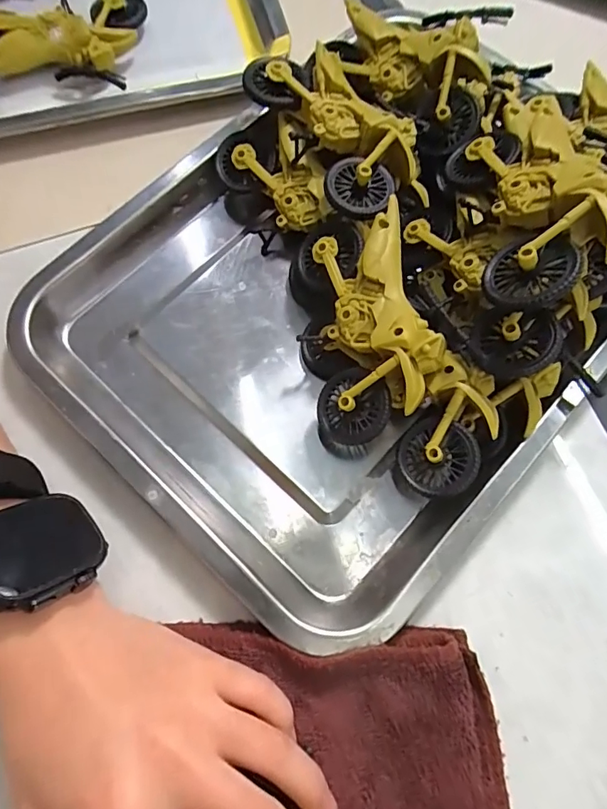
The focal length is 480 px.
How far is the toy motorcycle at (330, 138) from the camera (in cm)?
27.2
